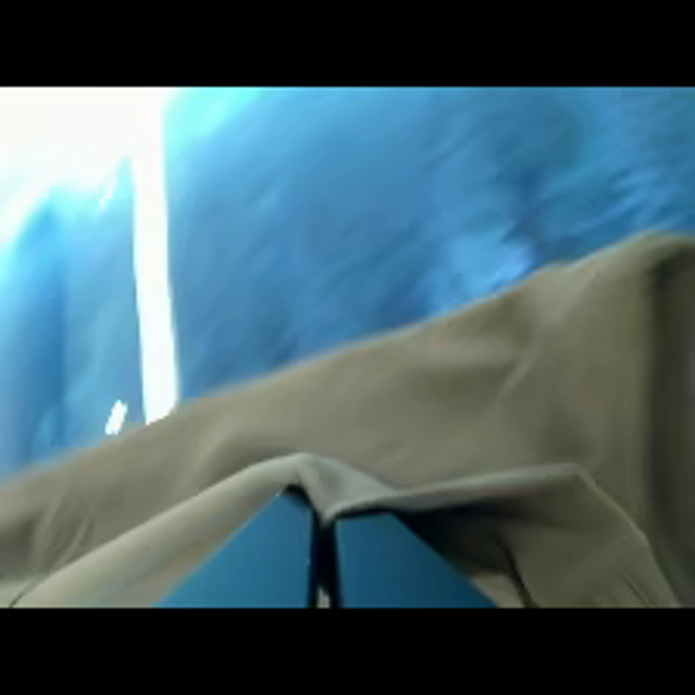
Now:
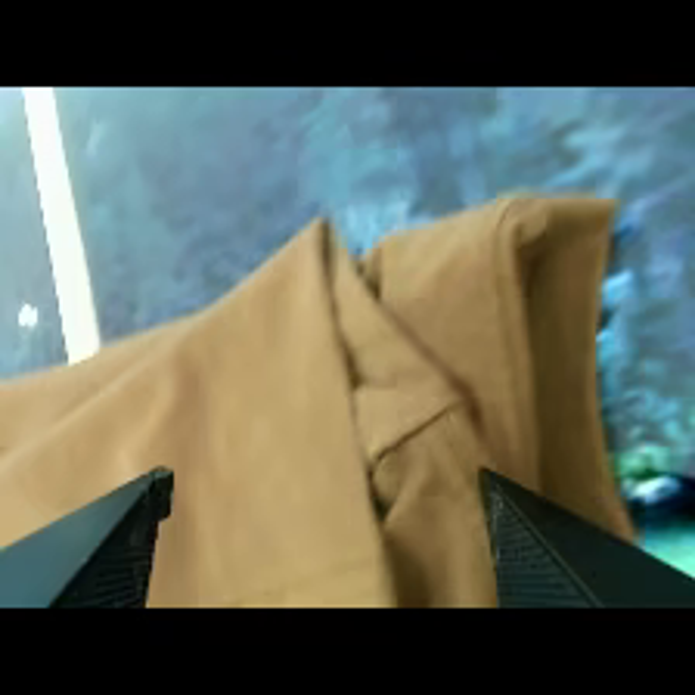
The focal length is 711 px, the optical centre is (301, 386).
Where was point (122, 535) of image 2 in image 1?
on the gripper
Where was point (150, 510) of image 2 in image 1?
on the gripper
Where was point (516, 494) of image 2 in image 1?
on the gripper
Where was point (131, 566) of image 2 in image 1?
on the gripper
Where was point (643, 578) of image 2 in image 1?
on the gripper
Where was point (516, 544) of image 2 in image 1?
on the gripper
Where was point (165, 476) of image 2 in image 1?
on the gripper
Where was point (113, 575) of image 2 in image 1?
on the gripper
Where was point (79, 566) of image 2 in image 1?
on the gripper
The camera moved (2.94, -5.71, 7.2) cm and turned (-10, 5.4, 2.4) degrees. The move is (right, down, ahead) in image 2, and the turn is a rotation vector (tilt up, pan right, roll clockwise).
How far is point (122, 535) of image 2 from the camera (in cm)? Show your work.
Same point in image 1: it moves with the camera, so can't triangulate
Depth by eye ≈ 13.3 cm
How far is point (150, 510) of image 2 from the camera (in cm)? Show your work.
Same point in image 1: it moves with the camera, so can't triangulate
Depth by eye ≈ 14.8 cm
